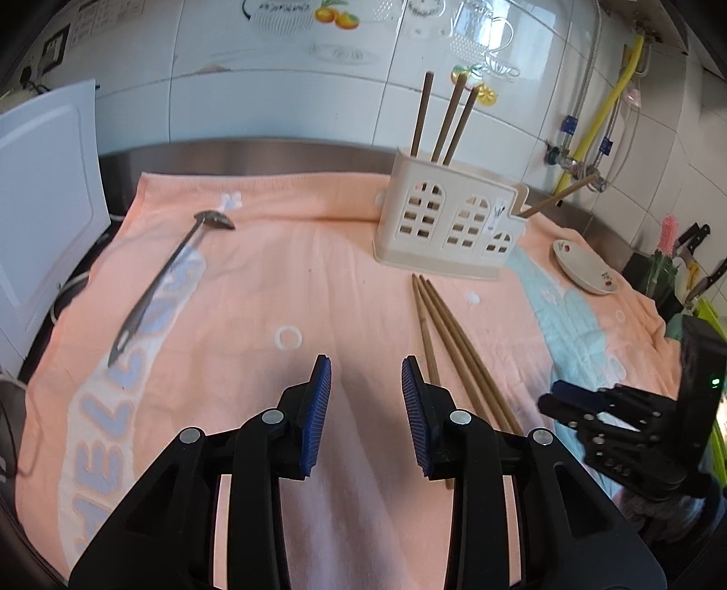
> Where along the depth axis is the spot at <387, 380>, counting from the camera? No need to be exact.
23 cm
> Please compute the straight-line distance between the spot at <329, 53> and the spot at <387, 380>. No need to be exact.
42 cm
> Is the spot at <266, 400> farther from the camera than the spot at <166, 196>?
No
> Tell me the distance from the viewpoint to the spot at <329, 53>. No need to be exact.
28 cm
